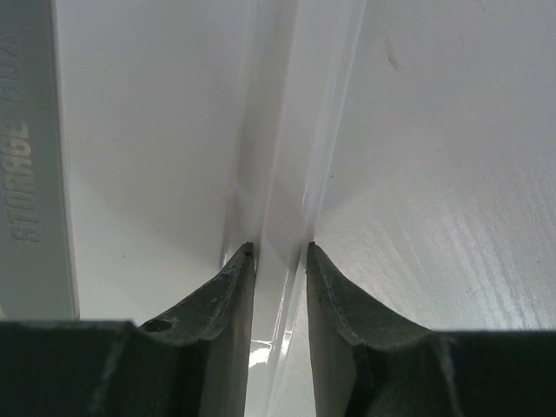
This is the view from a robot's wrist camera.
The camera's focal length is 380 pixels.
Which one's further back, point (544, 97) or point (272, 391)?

Point (272, 391).

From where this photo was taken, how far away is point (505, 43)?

12.5 centimeters.

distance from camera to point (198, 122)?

13.7 centimeters.

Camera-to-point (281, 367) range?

18.4 centimeters.

